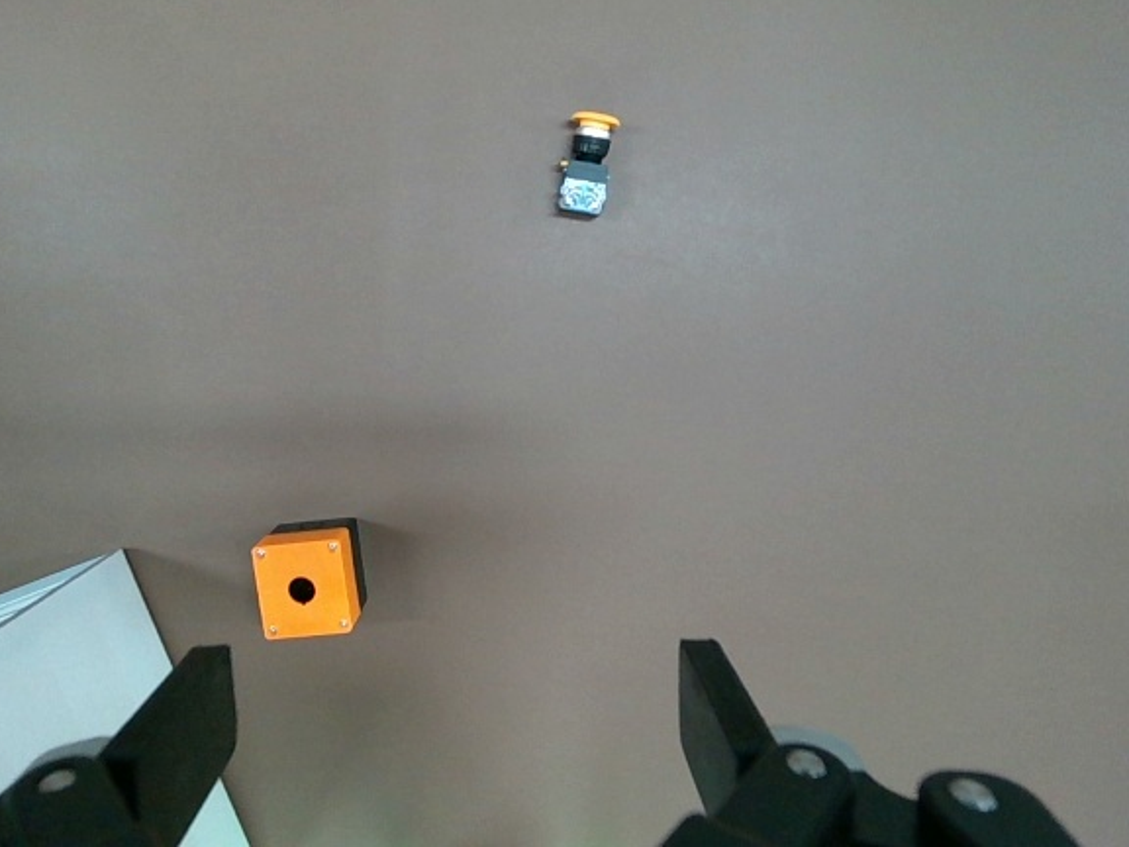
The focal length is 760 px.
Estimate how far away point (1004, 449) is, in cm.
63.4
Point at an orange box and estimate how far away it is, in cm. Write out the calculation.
Location: (308, 563)
Endpoints: (303, 524), (315, 633)
Apparent size = sqrt((315 - 303)^2 + (633 - 524)^2) = 110 px
Real size ≈ 8.8 cm
Depth = focal length * real size / apparent size = 760 * 8.8 / 110 = 60.8 cm
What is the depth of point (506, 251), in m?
0.629
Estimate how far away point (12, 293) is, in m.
0.646
